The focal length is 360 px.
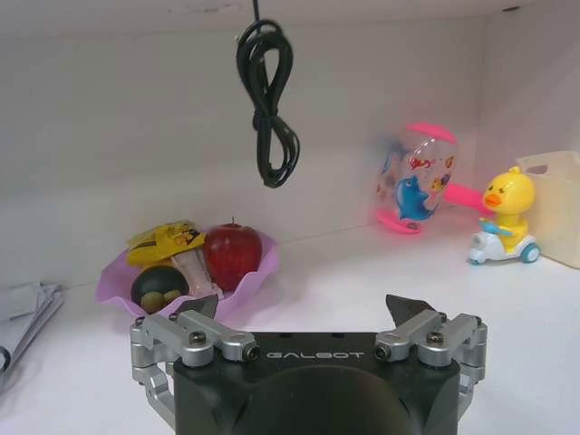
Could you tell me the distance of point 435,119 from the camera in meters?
0.620

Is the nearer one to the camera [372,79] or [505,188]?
[505,188]

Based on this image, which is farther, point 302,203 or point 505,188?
point 302,203

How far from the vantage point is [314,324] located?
385mm

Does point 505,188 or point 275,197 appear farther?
point 275,197

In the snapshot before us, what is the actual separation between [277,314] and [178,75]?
34.3cm

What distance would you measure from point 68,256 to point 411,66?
1.986 feet

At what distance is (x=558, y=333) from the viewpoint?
1.139 ft

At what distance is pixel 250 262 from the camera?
43.4 cm

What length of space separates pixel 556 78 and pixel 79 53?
65.5cm

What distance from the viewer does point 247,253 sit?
433mm

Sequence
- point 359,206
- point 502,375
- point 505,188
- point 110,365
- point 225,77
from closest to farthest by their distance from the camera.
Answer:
point 502,375, point 110,365, point 505,188, point 225,77, point 359,206

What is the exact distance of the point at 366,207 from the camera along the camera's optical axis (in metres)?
0.629

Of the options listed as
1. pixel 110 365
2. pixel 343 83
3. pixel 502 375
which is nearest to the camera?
pixel 502 375

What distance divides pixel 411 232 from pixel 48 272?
1.815 feet

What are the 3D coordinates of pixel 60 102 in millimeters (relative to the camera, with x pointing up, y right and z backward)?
(151, -290, -452)

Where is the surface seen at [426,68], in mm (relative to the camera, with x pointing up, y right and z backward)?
(251, 233, -583)

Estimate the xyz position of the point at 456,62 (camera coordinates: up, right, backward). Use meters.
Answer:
(0.267, 0.290, -0.598)

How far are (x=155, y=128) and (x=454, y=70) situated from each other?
499 millimetres

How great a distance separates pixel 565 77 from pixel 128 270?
65.3 centimetres

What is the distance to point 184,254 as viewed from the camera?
17.28 inches

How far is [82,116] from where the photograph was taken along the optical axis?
46.3 cm

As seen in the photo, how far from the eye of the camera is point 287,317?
1.314ft
